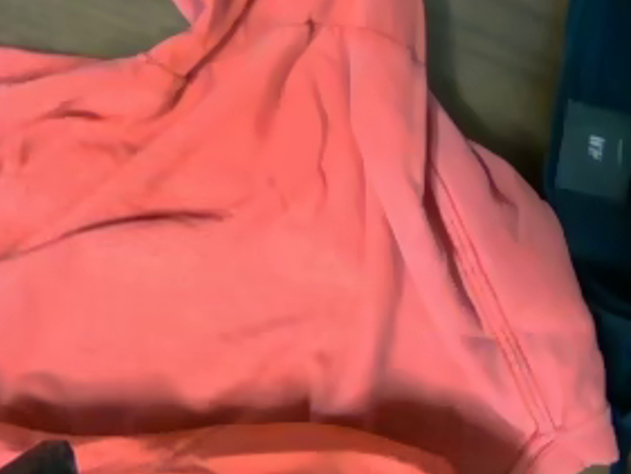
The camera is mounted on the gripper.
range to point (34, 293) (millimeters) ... 328
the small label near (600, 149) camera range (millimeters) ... 294
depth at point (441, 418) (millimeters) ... 314
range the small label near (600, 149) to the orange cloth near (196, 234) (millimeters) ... 178
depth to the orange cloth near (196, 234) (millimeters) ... 331
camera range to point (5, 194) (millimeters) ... 336
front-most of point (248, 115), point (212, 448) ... point (212, 448)
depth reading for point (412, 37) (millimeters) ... 317
